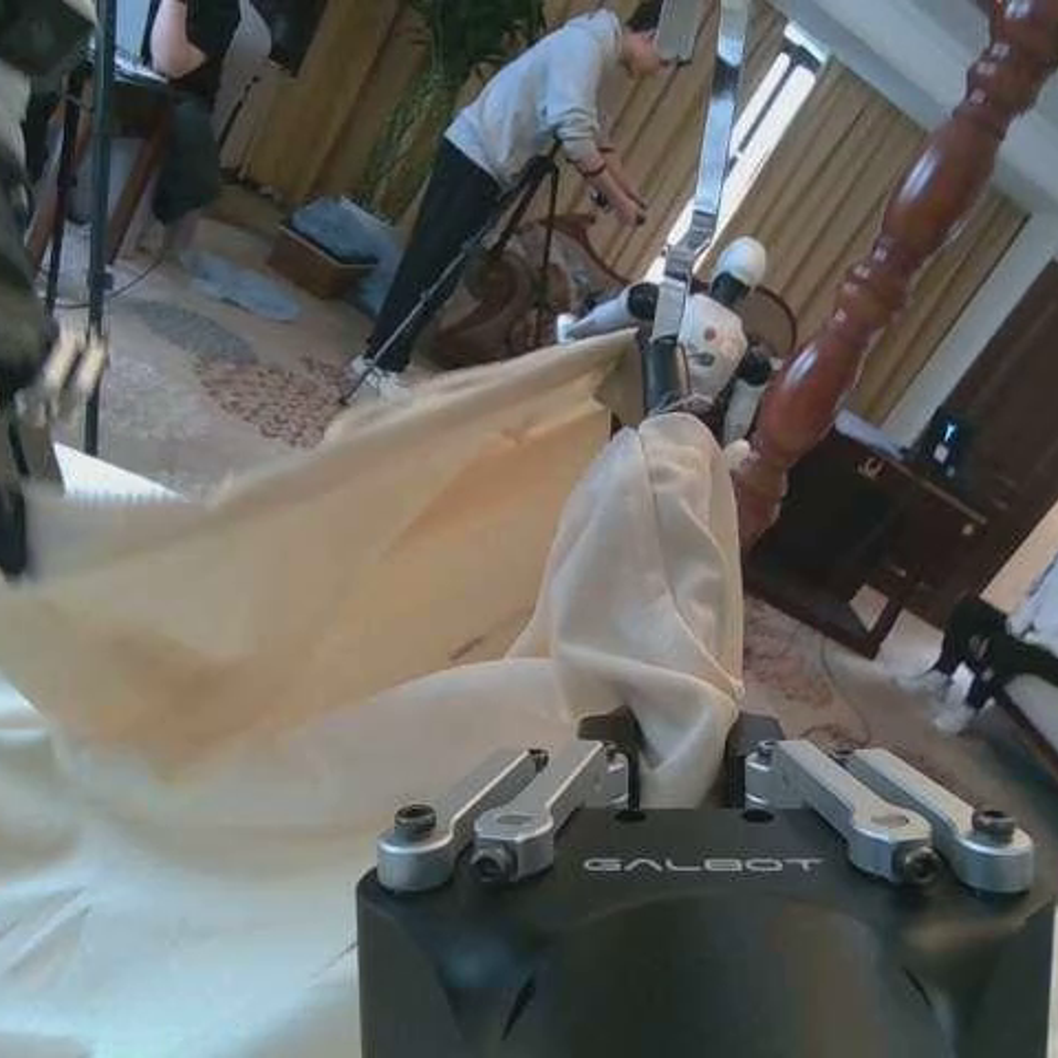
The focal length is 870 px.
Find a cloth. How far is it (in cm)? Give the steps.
Position in the image: (541, 100)
Edge pixels: (477, 162), (620, 58)
Size in pixels = √((620 − 477)² + (162 − 58)²) = 177 px
Actual size ≈ 58.0 cm
Depth = focal length × actual size ÷ size in pixels = 870 × 58.0 ÷ 177 = 285.1 cm
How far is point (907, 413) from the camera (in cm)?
504.2
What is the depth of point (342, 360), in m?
3.244
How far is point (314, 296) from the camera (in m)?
3.744
